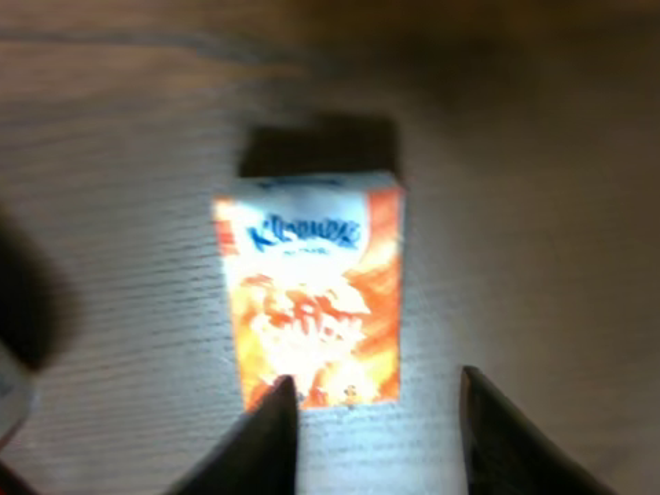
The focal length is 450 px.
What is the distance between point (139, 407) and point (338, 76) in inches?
5.73

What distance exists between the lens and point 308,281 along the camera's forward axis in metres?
0.122

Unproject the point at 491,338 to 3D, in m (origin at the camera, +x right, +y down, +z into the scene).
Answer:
(0.062, 0.035, 0.165)

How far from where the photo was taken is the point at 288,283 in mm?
122

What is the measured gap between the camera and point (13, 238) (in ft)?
0.511

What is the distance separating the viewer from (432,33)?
12.8 cm

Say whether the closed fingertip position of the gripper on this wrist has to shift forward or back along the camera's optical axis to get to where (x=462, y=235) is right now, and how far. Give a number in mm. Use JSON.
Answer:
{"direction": "forward", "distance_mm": 55}

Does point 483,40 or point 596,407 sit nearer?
point 483,40

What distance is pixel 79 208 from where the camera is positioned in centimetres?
15.1

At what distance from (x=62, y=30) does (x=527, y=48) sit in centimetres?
13.4

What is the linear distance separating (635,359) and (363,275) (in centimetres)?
12.7

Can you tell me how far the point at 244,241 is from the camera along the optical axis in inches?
4.66

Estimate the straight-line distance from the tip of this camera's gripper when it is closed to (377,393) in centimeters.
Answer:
4.5

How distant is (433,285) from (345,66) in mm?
79

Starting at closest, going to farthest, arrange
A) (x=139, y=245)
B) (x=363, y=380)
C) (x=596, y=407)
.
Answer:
(x=363, y=380), (x=139, y=245), (x=596, y=407)

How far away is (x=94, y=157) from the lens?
145 millimetres

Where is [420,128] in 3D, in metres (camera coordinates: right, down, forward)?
(0.028, -0.037, 0.138)

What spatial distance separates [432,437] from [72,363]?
144mm

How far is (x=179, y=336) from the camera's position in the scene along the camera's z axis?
16.8 centimetres

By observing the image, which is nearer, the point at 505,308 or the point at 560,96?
the point at 560,96

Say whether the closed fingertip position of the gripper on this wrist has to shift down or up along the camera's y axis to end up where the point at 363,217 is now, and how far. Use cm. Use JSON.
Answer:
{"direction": "up", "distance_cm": 4.2}

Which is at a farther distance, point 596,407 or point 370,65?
point 596,407

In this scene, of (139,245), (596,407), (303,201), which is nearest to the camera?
(303,201)

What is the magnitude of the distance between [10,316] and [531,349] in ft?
0.629

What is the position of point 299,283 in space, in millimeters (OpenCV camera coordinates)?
(-8, 10, 122)

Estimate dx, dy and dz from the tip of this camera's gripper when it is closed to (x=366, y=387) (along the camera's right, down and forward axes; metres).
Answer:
(0.003, 0.008, 0.041)

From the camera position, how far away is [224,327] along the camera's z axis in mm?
167
